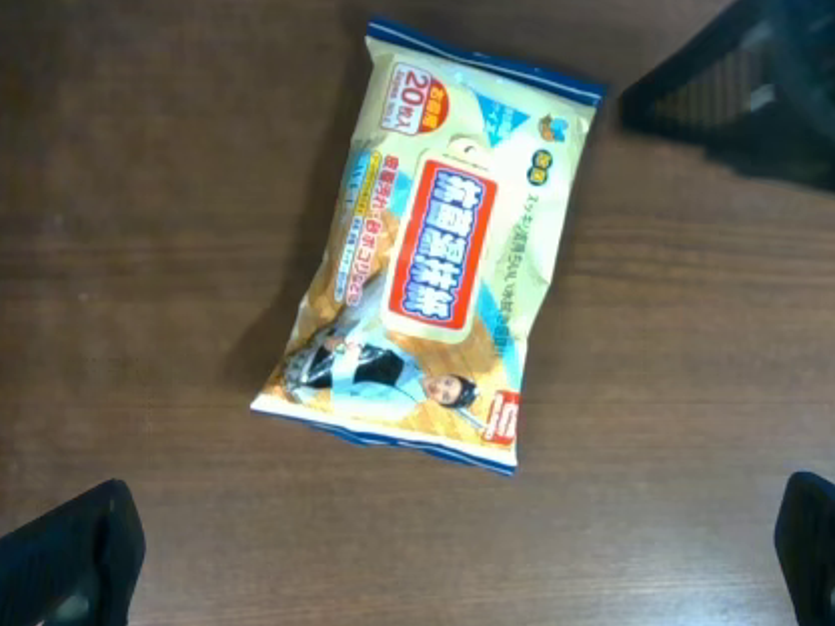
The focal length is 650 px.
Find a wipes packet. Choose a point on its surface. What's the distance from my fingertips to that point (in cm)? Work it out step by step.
Where the fingertips would meet: pixel (457, 515), depth ≈ 9.5 cm
Wipes packet: pixel (397, 375), depth ≈ 32.1 cm
Forward = object depth - fingertip depth = 32.1 - 9.5 = 22.6 cm
Right of the fingertips ≈ -3.2 cm
Down from the fingertips ≈ 1.0 cm
Total distance = √(forward² + right² + down²) = √(22.6² + (-3.2)² + 1.0²) = 22.8 cm
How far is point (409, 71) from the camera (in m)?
0.35
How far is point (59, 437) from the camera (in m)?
0.33
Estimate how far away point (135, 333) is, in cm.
34.2
